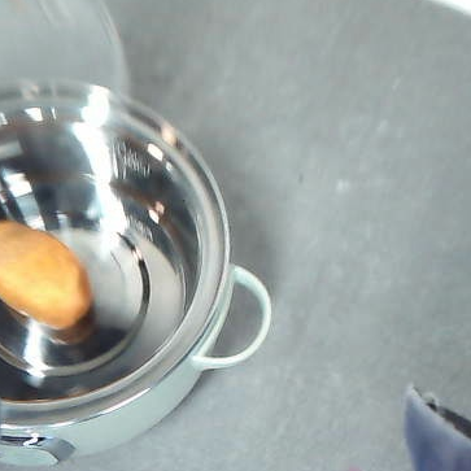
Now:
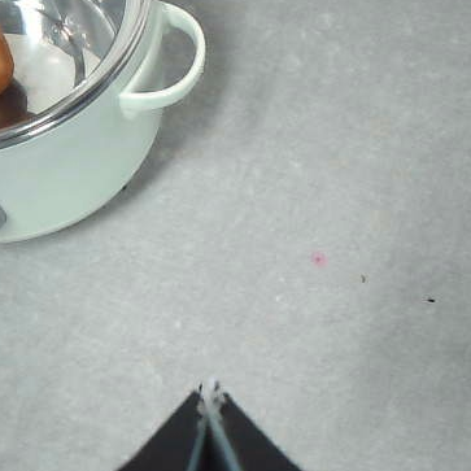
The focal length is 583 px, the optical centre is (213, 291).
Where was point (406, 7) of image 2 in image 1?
[441, 222]
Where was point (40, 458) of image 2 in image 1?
out of view
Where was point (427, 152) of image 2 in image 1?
[458, 370]
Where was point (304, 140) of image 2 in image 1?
[344, 352]
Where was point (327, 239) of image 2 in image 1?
[363, 455]
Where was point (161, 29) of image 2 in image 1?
[231, 290]
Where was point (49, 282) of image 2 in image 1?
out of view
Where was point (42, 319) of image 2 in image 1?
out of view
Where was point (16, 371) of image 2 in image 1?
out of view
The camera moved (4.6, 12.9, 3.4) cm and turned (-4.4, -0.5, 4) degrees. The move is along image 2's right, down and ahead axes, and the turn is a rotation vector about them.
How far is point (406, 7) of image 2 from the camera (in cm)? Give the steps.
In image 1: (441, 222)
Lens distortion: small
With the camera's turn undone = (441, 222) rotated by (4.4, 0.5, -4) degrees = (443, 160)
Disparity in y = 160 - 7 = 153 px
Pixels from centre = 160 - 291 = -131 px
Depth = (focal length * move down - pixels from centre * move ahead) / disparity = (583 * 12.9 - (-131) * 3.4) / 153 = (7520.7 - (-445.4)) / 153 = 7966.1 / 153 = 52.1 cm
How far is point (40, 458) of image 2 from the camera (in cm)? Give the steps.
In image 1: out of view, so can't triangulate
Estimated depth ≈ 39.2 cm
